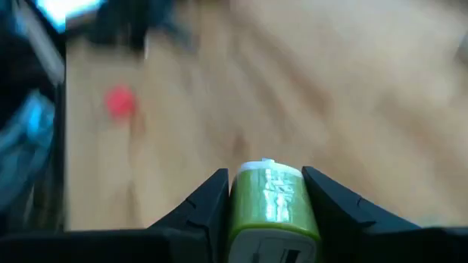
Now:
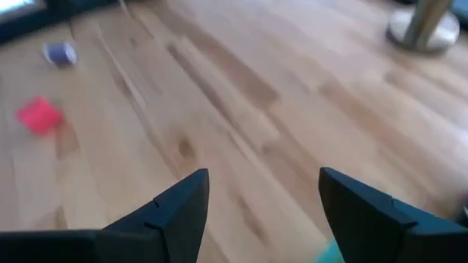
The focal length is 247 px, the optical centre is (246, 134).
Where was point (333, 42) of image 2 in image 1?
[398, 53]
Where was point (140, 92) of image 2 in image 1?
[204, 87]
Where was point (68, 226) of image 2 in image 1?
[139, 202]
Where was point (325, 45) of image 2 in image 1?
[389, 56]
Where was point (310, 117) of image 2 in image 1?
[366, 130]
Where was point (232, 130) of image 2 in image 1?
[287, 133]
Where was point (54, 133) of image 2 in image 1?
[129, 117]
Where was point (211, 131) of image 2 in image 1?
[266, 132]
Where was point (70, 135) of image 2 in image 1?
[142, 120]
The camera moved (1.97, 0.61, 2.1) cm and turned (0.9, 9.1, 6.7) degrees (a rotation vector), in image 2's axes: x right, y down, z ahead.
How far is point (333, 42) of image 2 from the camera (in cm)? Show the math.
Match in image 1: (398, 53)
Lens distortion: small
Without the rotation = (398, 53) rotated by (-0.9, -9.1, -6.7) degrees = (339, 50)
Disparity in y = 50 - 42 = 8 px, too small to triangulate
Depth by eye ≈ 42.1 cm
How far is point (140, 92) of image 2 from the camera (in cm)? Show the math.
Match in image 1: (204, 87)
Lens distortion: small
Without the rotation = (204, 87) rotated by (-0.9, -9.1, -6.7) degrees = (157, 97)
Disparity in x = 157 - 140 = 17 px
Pixels from centre = 157 - 246 = -89 px
Depth = (focal length × move right - pixels from centre × move ahead) / disparity = (247 × 1.97 - (-89) × 2.1) / 17 = (486.59 - (-186.9)) / 17 = 673.49 / 17 = 39.6 cm
